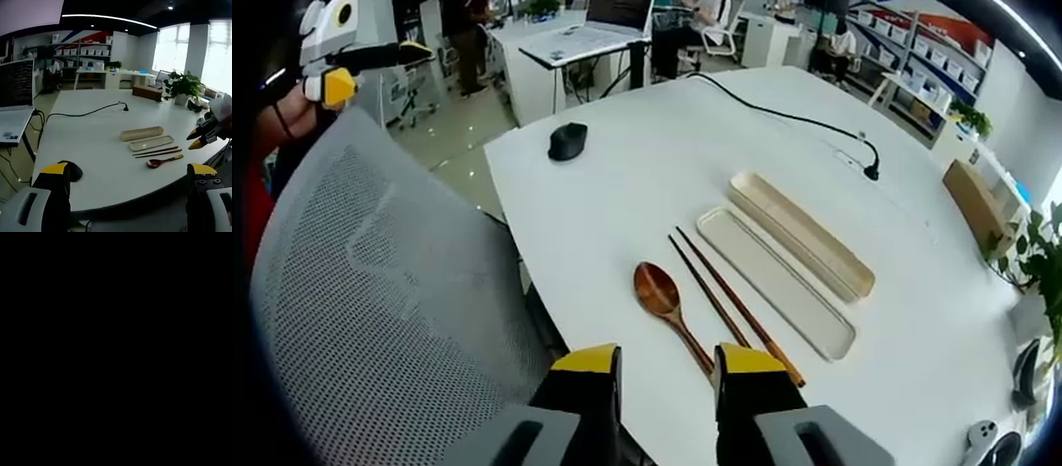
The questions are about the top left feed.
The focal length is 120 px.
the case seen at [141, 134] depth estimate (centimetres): 57.9
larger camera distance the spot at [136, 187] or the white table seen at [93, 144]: white table seen at [93, 144]
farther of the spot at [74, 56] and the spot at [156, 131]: spot at [74, 56]
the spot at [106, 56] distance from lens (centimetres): 574.2
